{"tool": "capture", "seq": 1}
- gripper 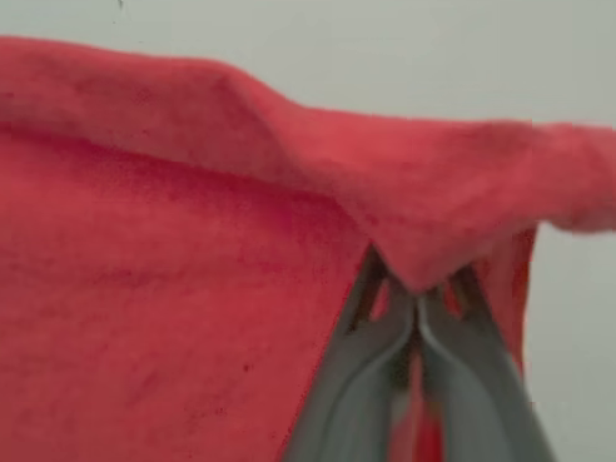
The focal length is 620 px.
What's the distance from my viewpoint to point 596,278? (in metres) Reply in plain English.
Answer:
About 0.404 metres from the camera.
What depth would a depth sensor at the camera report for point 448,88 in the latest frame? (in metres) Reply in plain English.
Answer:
The camera is 0.455 metres from point 448,88 in the latest frame.
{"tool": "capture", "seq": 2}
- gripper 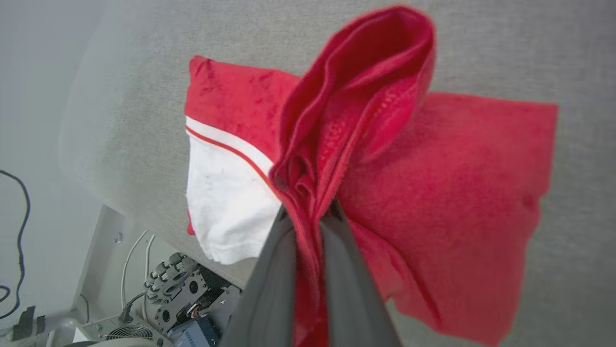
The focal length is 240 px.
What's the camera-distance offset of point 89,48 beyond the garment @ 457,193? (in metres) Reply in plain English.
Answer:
About 0.275 metres.
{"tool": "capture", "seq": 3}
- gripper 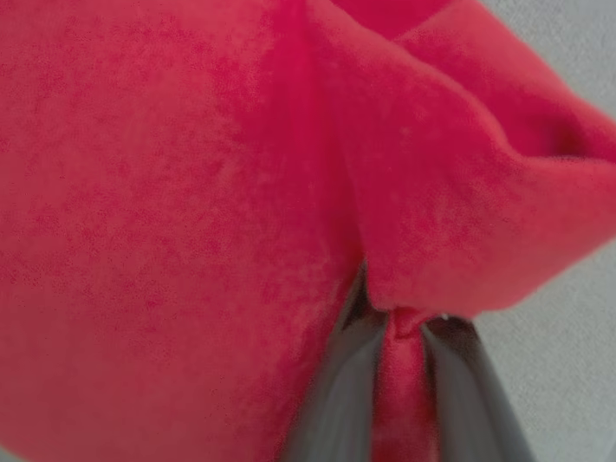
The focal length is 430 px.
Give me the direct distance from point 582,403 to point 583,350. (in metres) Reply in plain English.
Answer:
Around 0.037 metres, point to point.
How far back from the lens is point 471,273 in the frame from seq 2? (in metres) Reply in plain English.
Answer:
0.141 metres from the camera.
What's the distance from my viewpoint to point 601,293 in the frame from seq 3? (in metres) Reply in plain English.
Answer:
0.233 metres or so.
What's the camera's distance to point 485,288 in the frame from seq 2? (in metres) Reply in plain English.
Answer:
I'd estimate 0.139 metres.
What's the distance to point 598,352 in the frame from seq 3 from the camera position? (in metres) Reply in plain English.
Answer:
0.238 metres from the camera.
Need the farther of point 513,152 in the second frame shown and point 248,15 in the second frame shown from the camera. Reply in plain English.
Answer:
The farther one is point 248,15 in the second frame shown.
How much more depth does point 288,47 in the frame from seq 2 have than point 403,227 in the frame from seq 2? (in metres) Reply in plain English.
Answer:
Point 288,47 in the frame from seq 2 sits 0.065 metres further back.
